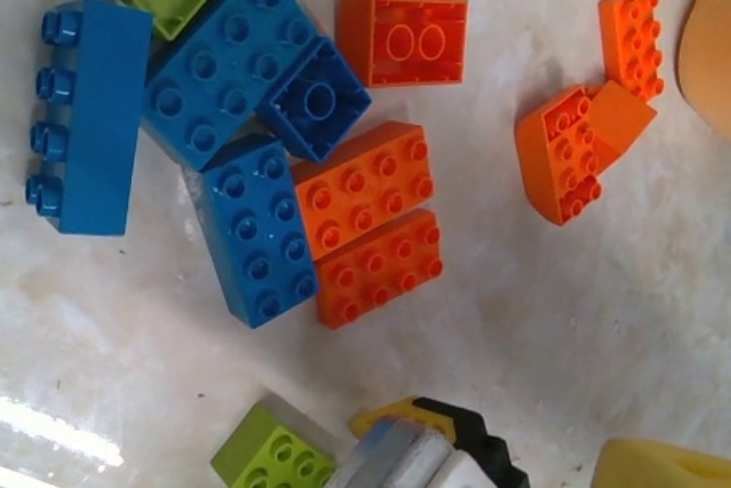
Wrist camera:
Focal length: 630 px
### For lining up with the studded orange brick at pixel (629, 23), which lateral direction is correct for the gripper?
right

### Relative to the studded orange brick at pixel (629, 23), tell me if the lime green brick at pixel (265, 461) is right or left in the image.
left

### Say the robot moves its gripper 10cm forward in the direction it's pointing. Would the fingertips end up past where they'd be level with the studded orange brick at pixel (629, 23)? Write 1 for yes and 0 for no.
0

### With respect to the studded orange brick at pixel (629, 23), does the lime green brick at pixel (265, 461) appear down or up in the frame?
down

